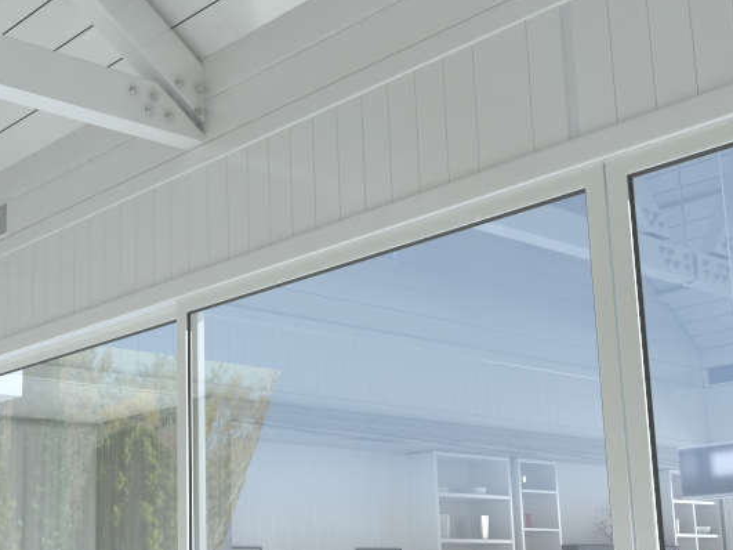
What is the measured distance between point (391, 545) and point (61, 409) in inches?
95.5

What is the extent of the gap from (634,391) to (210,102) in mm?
2521

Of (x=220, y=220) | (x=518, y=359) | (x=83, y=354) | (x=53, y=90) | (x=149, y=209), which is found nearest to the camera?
(x=518, y=359)

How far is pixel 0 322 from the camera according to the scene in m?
6.46

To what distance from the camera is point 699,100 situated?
3.62 m

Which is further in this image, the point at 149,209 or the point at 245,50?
the point at 149,209

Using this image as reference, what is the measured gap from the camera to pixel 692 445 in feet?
11.5

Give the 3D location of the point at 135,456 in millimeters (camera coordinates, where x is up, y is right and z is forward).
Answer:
(-833, -1058, 5497)

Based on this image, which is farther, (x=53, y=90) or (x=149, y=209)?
(x=149, y=209)

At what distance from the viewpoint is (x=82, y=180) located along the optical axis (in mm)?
6054

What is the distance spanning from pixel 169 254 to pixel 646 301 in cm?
245

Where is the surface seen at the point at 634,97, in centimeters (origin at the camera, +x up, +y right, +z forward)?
(53, 81, 379)

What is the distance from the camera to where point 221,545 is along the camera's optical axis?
16.1 feet

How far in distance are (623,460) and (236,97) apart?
245 cm

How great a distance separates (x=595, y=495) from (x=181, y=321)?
2.25 m

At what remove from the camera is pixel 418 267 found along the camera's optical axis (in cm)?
436

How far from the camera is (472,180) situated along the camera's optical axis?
4.19 meters

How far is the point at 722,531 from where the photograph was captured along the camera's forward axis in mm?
3386

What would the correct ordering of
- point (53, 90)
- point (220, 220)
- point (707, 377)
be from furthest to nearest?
point (220, 220) > point (53, 90) > point (707, 377)

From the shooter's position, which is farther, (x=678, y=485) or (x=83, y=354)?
(x=83, y=354)

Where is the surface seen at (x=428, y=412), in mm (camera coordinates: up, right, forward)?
(-477, 213, 4218)

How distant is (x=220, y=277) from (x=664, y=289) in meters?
2.10

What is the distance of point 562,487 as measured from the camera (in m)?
3.78
